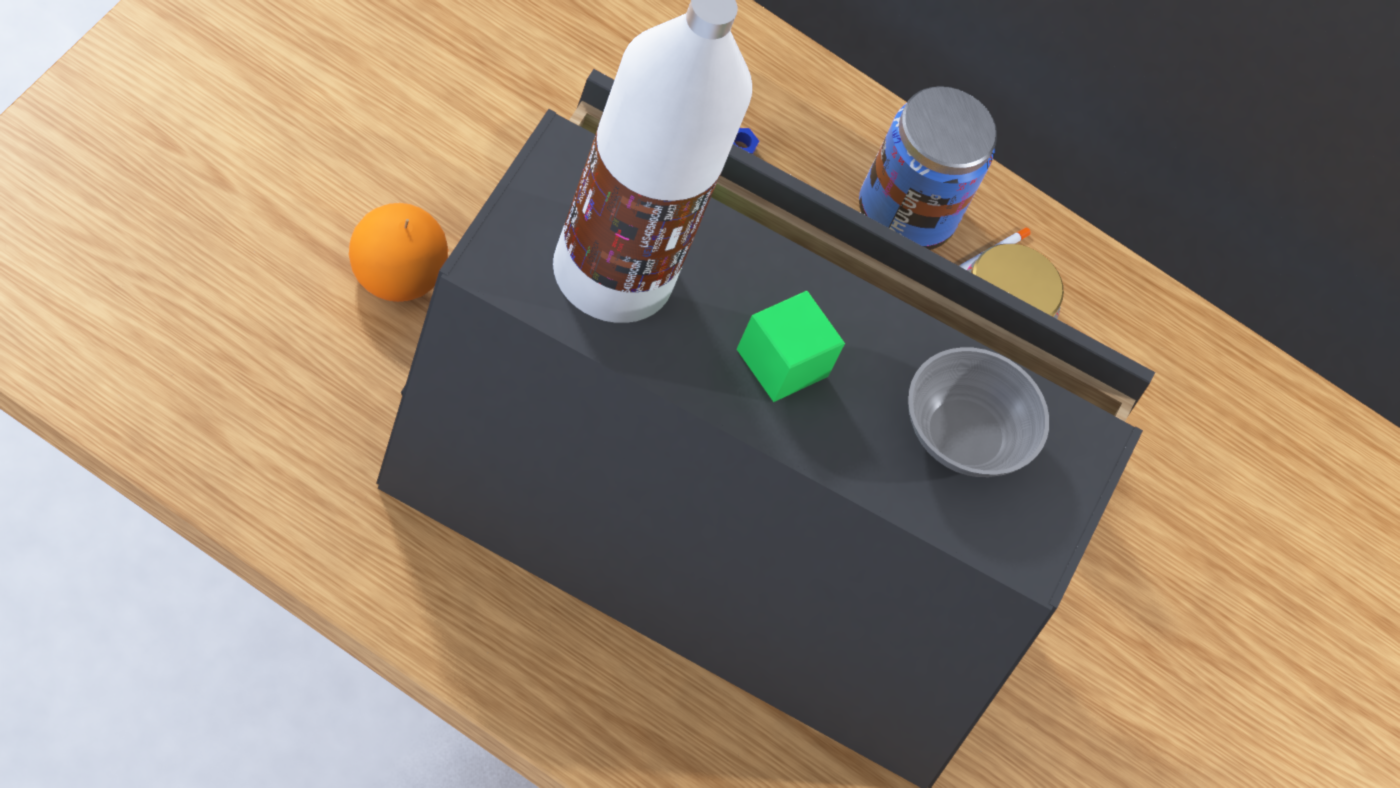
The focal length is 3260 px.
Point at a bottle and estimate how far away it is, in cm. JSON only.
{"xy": [654, 164], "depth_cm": 213.7}
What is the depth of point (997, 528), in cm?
228.2
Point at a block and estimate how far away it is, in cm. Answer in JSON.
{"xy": [790, 346], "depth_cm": 226.2}
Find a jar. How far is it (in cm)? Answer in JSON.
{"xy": [930, 165], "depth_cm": 267.4}
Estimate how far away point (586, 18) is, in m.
2.83
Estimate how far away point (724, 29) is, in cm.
206.2
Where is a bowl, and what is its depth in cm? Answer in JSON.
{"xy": [978, 412], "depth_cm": 232.4}
